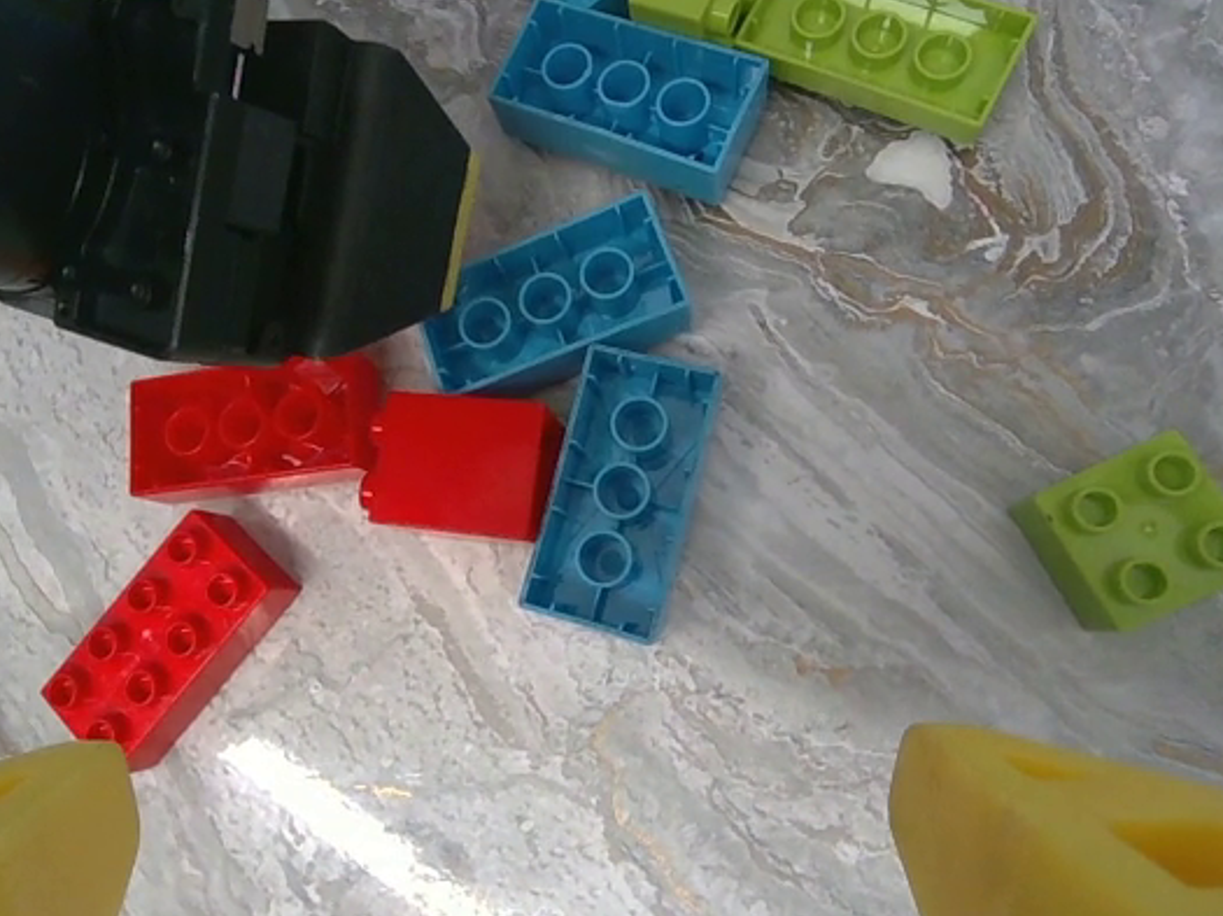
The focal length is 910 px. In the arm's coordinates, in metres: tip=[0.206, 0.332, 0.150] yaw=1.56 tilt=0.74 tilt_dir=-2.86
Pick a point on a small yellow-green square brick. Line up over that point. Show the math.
Small yellow-green square brick: at (1137, 537)
Where the gripper would land: (652, 713)
Offset right in the image ≈ 0.104 m
Offset up in the image ≈ 0.034 m
Image right, in the arm's axes = (cos(yaw), sin(yaw)) = (cos(1.56), sin(1.56)) = (0.011, 1.000)
Image up, in the arm's axes = (-sin(yaw), cos(yaw)) = (-1.000, 0.011)
Move = offset right × image right + offset up × image up = 0.104 × (0.011, 1.000) + 0.034 × (-1.000, 0.011) = (-0.033, 0.104) m
New position = tip + move = (0.206, 0.332) + (-0.033, 0.104) = (0.173, 0.436) m
Distance to move = √((-0.033)² + 0.104²) = 0.109 m
Already lined up (within 0.02 m)? 0.109 ≥ 0.02, so no
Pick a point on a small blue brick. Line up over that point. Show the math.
Small blue brick: at (604, 565)
Where the gripper would land: (652, 713)
Offset right in the image ≈ -0.006 m
Offset up in the image ≈ 0.034 m
Image right, in the arm's axes = (cos(yaw), sin(yaw)) = (cos(1.56), sin(1.56)) = (0.011, 1.000)
Image up, in the arm's axes = (-sin(yaw), cos(yaw)) = (-1.000, 0.011)
Move = offset right × image right + offset up × image up = -0.006 × (0.011, 1.000) + 0.034 × (-1.000, 0.011) = (-0.034, -0.006) m
New position = tip + move = (0.206, 0.332) + (-0.034, -0.006) = (0.172, 0.326) m
Distance to move = √((-0.034)² + (-0.006)²) = 0.035 m
Already lined up (within 0.02 m)? 0.035 ≥ 0.02, so no
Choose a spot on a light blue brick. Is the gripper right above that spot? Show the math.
Light blue brick: at (595, 280)
Where the gripper would land: (652, 713)
Offset right in the image ≈ -0.005 m
Offset up in the image ≈ 0.103 m
Image right, in the arm's axes = (cos(yaw), sin(yaw)) = (cos(1.56), sin(1.56)) = (0.011, 1.000)
Image up, in the arm's axes = (-sin(yaw), cos(yaw)) = (-1.000, 0.011)
Move = offset right × image right + offset up × image up = -0.005 × (0.011, 1.000) + 0.103 × (-1.000, 0.011) = (-0.103, -0.004) m
New position = tip + move = (0.206, 0.332) + (-0.103, -0.004) = (0.103, 0.328) m
Distance to move = √((-0.103)² + (-0.004)²) = 0.103 m
Lined up (within 0.02 m)? 0.103 ≥ 0.02, so no
